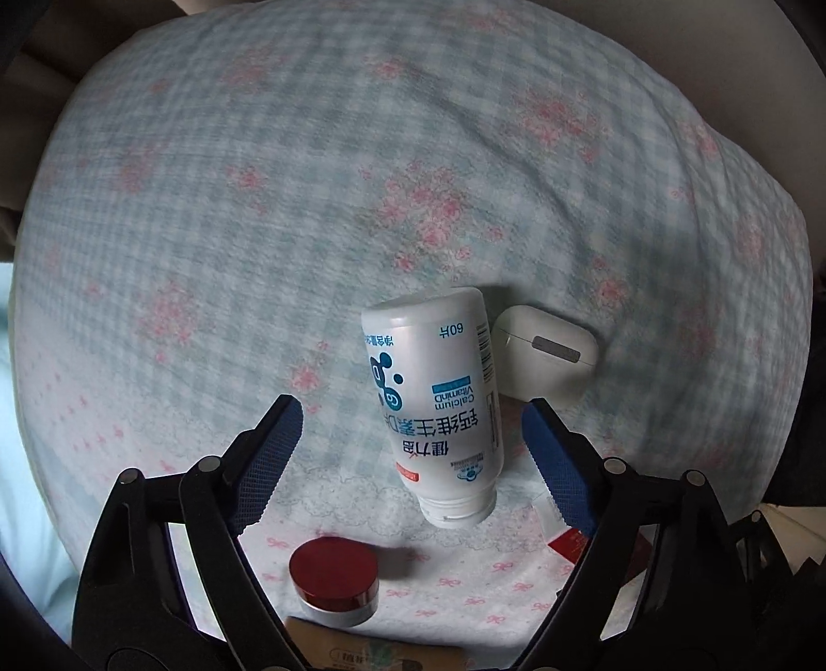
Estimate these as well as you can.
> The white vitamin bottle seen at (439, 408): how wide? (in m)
0.045 m
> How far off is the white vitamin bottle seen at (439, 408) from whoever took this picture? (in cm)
10.6 cm
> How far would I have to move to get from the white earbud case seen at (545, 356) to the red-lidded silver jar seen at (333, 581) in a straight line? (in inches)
6.5 in
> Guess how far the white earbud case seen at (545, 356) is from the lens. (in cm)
13.4 cm
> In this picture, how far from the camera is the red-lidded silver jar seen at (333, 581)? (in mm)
125 mm
